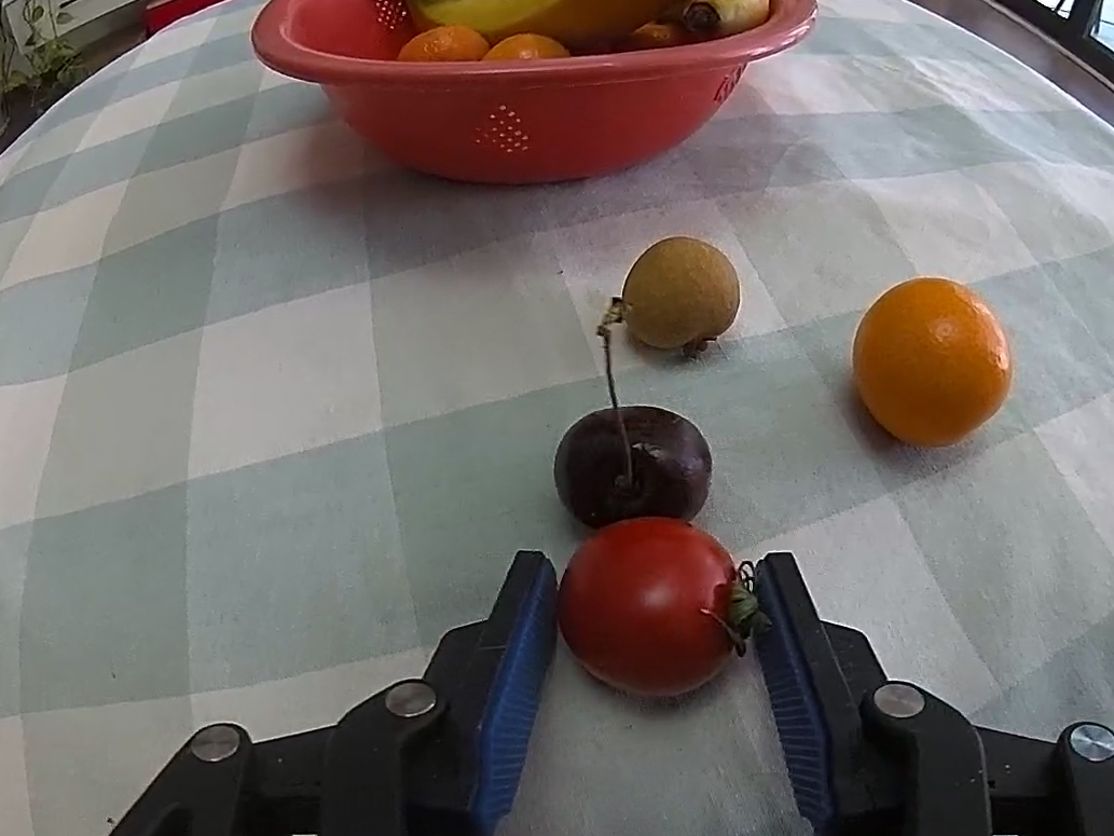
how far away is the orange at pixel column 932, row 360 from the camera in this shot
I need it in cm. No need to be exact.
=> 14
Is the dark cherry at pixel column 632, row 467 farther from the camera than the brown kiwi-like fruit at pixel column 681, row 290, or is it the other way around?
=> brown kiwi-like fruit
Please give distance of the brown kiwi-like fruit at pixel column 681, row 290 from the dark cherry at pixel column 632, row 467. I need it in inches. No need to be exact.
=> 2
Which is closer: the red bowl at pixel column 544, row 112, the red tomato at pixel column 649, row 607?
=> red tomato
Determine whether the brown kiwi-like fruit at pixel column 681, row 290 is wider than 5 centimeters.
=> no
